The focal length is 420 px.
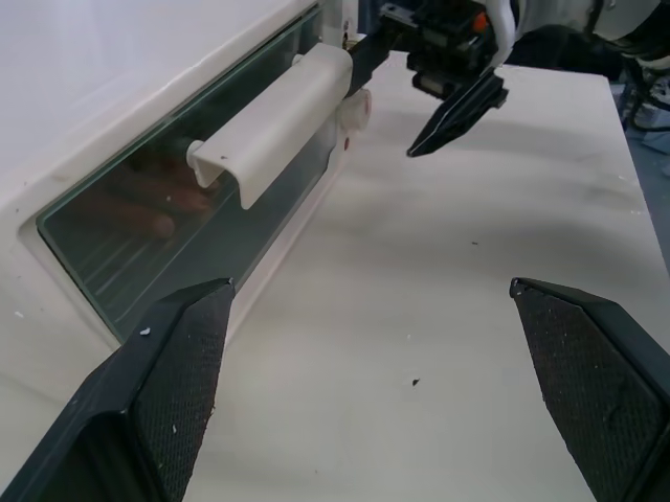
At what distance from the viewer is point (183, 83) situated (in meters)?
0.167

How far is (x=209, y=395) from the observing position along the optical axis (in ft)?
0.276

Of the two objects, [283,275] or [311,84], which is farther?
[283,275]

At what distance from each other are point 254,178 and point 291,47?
0.116 metres

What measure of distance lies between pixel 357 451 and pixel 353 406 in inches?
1.03

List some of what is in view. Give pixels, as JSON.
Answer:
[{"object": "sausage tray", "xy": [147, 214]}]

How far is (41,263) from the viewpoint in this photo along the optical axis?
5.31 inches

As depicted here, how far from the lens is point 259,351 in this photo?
278 mm

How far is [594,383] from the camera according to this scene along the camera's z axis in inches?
2.81

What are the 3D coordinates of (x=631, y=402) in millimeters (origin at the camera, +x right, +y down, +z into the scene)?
(45, 23, 62)

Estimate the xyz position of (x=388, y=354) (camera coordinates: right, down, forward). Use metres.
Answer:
(0.036, 0.068, 0.276)

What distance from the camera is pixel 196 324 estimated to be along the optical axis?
80 millimetres

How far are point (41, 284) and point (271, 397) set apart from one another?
155mm

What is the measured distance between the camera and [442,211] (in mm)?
369

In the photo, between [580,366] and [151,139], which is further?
[151,139]

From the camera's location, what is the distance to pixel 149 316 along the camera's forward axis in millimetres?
75

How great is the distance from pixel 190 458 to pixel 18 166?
4.31 inches

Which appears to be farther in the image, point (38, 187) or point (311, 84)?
point (311, 84)
